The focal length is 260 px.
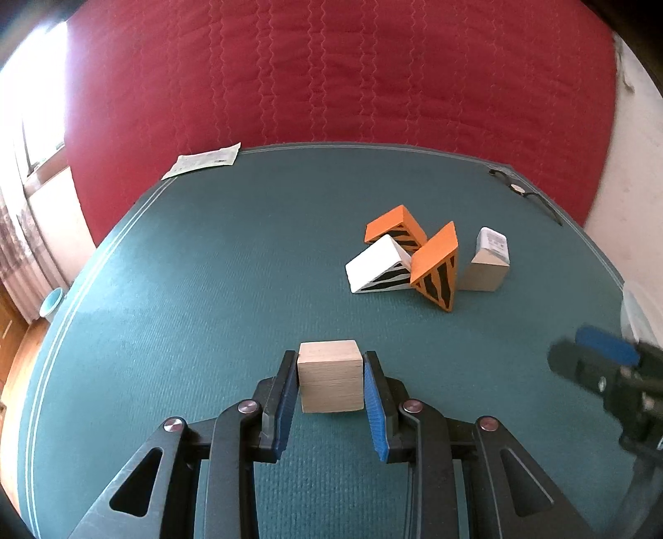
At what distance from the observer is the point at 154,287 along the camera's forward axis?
0.18m

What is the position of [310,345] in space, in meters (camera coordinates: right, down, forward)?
(-0.012, 0.027, 0.127)

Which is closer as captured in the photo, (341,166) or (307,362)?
(307,362)

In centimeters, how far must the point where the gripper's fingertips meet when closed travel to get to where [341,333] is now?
2.9

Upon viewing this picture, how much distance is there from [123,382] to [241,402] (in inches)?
4.76

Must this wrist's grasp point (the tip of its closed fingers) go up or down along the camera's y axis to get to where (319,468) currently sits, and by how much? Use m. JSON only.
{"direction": "down", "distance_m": 0.051}

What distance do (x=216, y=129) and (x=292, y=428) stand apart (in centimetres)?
54.8

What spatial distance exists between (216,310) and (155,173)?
0.52 meters

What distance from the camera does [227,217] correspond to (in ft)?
0.83

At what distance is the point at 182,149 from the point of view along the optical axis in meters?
0.42

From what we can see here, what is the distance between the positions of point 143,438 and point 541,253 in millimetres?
400

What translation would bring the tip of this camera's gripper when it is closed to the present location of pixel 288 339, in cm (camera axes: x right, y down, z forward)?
(-2.7, -0.5, 2.3)

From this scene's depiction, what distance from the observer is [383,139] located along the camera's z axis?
463 millimetres

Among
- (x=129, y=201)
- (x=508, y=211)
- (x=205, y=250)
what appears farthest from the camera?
(x=129, y=201)

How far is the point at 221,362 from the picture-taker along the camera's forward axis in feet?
0.46

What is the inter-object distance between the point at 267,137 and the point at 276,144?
2.7 cm

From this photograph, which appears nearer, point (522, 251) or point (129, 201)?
point (522, 251)

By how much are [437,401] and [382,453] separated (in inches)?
2.90

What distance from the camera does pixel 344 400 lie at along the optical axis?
4.46 inches

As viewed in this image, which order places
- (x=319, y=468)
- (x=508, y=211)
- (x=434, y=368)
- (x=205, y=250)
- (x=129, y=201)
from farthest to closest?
(x=129, y=201)
(x=508, y=211)
(x=205, y=250)
(x=434, y=368)
(x=319, y=468)

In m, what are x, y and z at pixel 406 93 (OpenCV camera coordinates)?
(0.149, -0.402, 0.390)

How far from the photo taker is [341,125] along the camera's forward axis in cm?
44.0

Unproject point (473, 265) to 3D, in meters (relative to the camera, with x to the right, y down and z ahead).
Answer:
(0.103, -0.019, 0.168)

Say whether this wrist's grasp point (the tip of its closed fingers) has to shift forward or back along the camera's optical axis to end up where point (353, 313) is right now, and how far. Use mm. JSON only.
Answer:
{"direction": "forward", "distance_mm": 37}

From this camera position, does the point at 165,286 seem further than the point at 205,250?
No

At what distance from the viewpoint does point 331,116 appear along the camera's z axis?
42.5cm

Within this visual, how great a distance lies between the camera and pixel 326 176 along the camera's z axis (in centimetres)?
32.5
